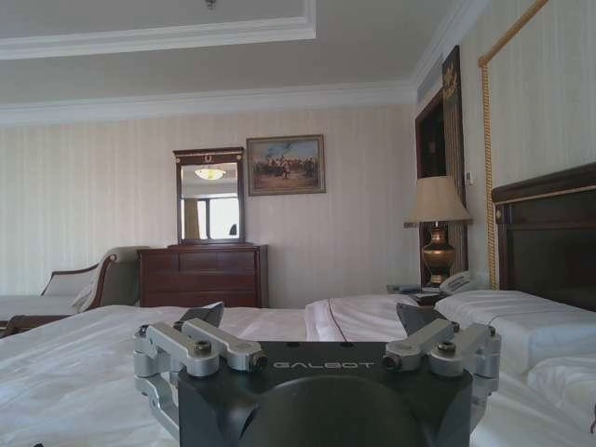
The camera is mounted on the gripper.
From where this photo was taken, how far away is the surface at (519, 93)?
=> about 172.7 centimetres
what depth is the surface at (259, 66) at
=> about 314.5 centimetres
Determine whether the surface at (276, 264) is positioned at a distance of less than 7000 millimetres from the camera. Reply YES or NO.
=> YES
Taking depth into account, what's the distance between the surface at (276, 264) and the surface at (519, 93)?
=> about 248.2 centimetres
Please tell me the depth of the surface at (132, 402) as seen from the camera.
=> about 79.8 centimetres
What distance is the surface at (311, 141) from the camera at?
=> about 361.9 centimetres
